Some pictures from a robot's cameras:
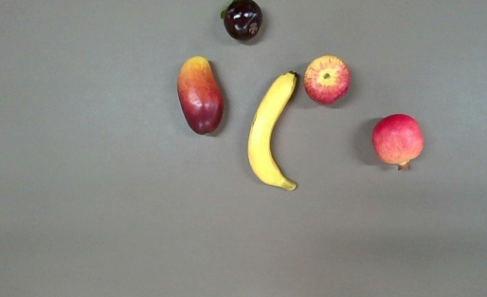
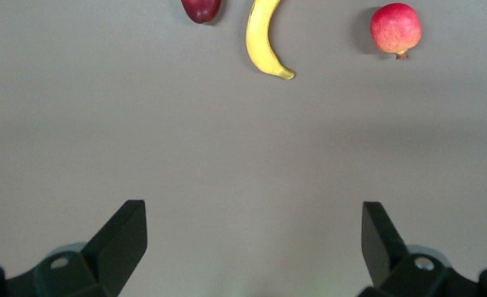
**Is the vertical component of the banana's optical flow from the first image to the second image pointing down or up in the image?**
up

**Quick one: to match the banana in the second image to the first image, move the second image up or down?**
down

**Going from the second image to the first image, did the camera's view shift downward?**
no

